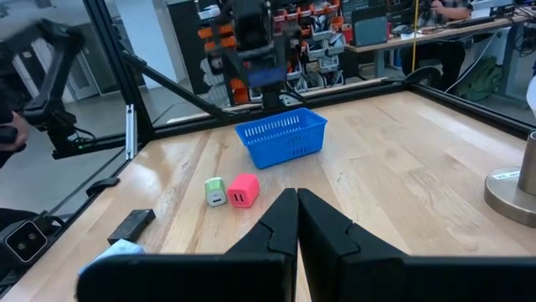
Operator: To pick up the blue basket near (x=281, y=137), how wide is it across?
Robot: 13.9 centimeters.
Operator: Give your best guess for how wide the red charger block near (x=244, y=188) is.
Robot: 4.9 centimeters.
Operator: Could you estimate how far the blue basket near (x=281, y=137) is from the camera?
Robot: 46.4 centimeters.
